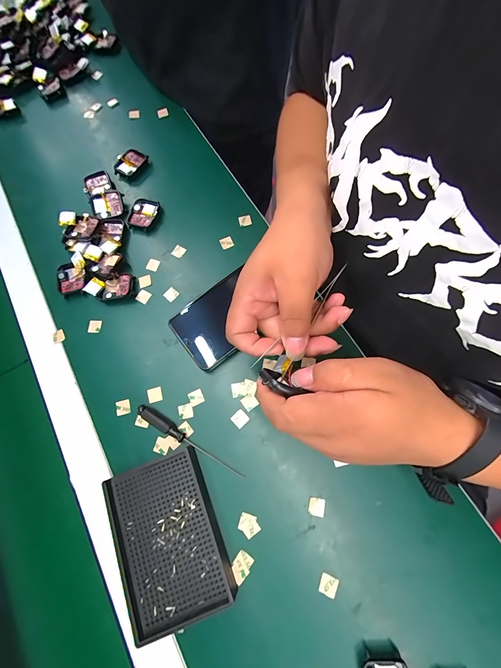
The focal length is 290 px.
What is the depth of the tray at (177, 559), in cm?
27.6
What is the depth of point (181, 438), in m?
0.30
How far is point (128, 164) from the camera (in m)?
0.41
